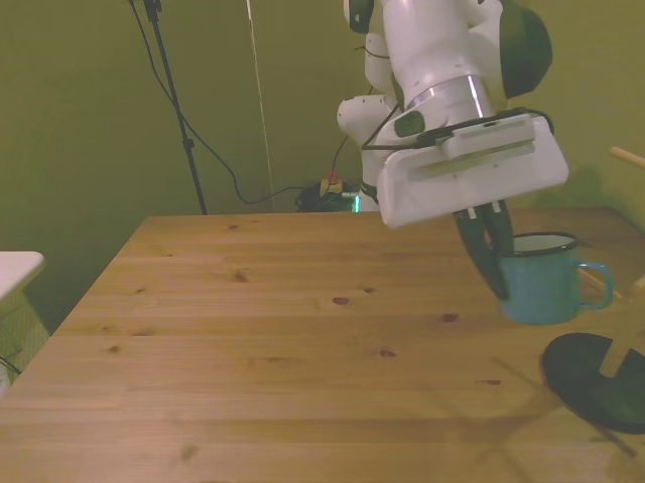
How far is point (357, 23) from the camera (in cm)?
78.5
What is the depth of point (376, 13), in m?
0.765
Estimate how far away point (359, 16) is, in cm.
77.0
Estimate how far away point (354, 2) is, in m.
0.756
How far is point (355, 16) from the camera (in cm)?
77.8
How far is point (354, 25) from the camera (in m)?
0.792
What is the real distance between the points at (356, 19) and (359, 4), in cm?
3.0
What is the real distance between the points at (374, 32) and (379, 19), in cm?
3.8
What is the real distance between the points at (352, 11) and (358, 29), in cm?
3.9
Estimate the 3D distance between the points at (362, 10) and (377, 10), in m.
0.029
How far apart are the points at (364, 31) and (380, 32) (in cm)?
3.4
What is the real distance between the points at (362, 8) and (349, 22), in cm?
4.5
